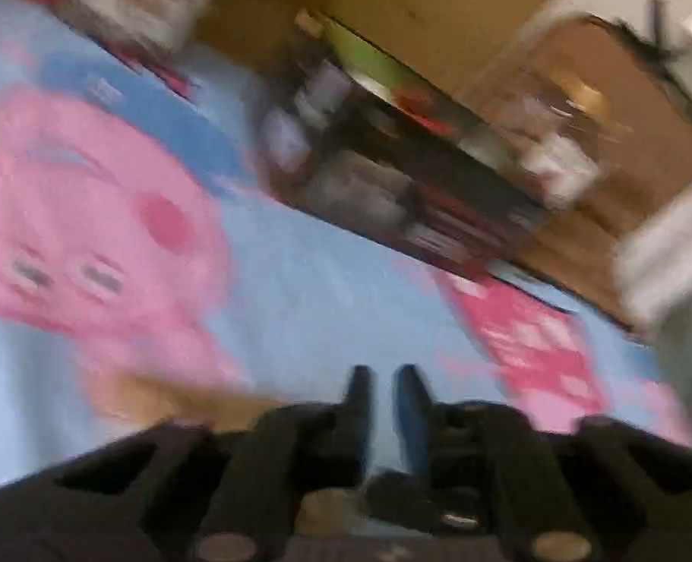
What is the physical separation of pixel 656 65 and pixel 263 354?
0.537m

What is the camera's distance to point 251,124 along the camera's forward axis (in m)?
0.341

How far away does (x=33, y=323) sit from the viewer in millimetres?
160

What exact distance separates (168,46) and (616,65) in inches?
17.20

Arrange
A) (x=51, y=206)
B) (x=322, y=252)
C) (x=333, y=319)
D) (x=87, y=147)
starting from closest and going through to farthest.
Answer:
(x=51, y=206), (x=87, y=147), (x=333, y=319), (x=322, y=252)

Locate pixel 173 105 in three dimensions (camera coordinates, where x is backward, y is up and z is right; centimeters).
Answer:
(-29.5, 9.6, -9.8)

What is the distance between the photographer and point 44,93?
0.741 ft

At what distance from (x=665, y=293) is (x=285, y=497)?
752 millimetres

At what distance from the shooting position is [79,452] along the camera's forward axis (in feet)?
0.478

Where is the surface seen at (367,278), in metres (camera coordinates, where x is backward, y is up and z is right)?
(-0.314, 0.001, 0.012)

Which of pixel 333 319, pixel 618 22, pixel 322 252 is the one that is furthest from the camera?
pixel 618 22

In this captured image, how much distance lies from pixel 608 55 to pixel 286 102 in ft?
1.187

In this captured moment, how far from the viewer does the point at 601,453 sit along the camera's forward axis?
0.079 metres

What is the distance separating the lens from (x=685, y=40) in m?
0.495

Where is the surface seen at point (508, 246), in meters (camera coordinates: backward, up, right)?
(-0.393, 0.024, 0.116)

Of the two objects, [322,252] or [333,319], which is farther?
[322,252]

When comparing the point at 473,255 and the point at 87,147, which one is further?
the point at 473,255

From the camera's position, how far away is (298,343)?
0.792 feet

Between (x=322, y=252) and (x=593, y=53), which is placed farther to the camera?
(x=593, y=53)

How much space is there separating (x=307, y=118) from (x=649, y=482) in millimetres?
265

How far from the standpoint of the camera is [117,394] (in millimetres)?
167

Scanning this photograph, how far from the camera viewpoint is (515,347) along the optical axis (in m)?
0.378

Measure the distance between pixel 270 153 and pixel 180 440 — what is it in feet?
0.839
